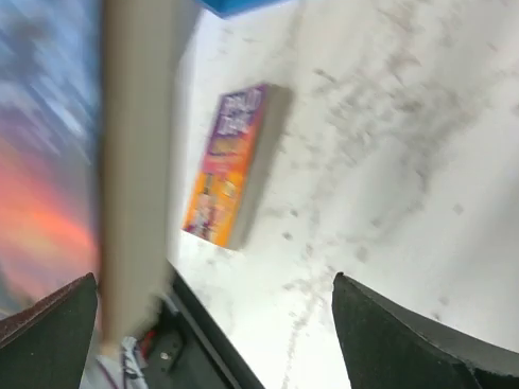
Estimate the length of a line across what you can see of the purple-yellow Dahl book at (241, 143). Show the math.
Real size: about 19.5 cm
Opposite edges: (211, 242), (260, 84)
Size in pixels = sqrt((260 - 211)^2 + (242 - 84)^2) = 165 px
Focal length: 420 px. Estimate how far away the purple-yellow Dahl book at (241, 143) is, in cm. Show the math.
Distance from the camera = focal length * real size / size in pixels = 420 * 19.5 / 165 = 49.6 cm
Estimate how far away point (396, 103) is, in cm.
37.0
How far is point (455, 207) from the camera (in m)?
0.310
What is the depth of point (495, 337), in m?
0.273
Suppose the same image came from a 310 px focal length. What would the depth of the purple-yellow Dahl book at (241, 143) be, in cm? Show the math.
Distance from the camera = focal length * real size / size in pixels = 310 * 19.5 / 165 = 36.6 cm
